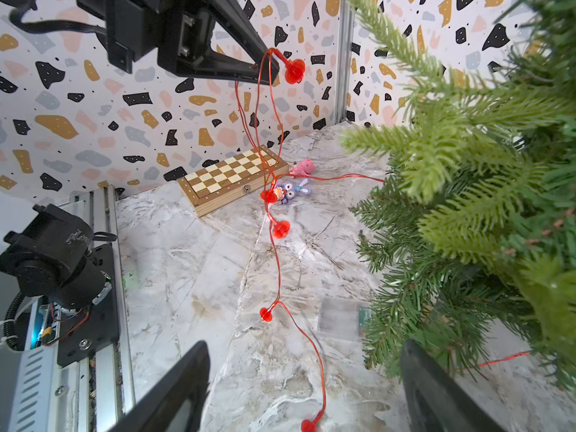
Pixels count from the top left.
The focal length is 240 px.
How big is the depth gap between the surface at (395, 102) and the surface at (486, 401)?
The extra depth of the surface at (395, 102) over the surface at (486, 401) is 0.393 m.

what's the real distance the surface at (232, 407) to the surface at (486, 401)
Measured point to point, the surface at (232, 407) and the surface at (486, 401) are 0.310 m apart.

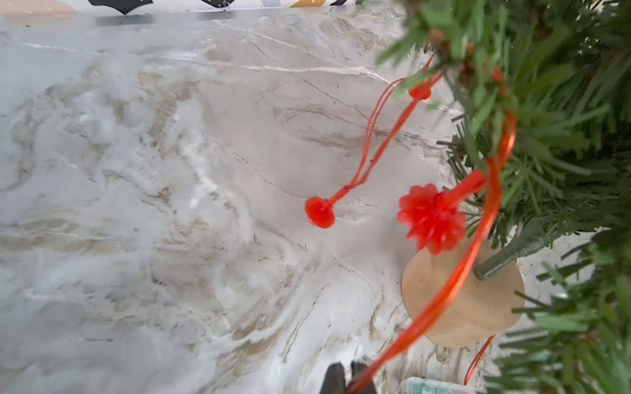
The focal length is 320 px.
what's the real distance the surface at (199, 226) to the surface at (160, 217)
Measured point to point, the surface at (199, 226) and the surface at (160, 217) are 0.025 m apart.

